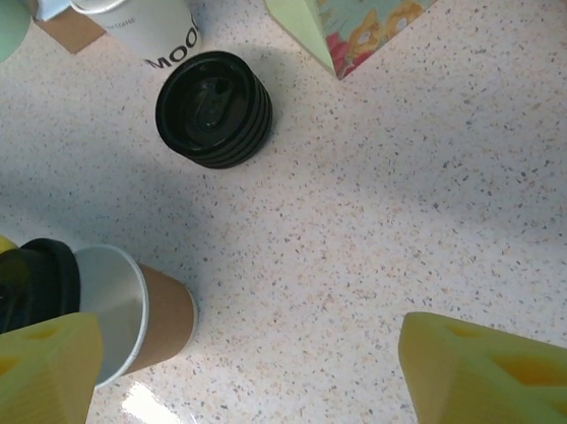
Would nudging the cup rightward in the camera's view give it more room from the black lid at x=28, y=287?
Answer: yes
Would pushing the black lid away from the cup send it rightward in this image?
Answer: no
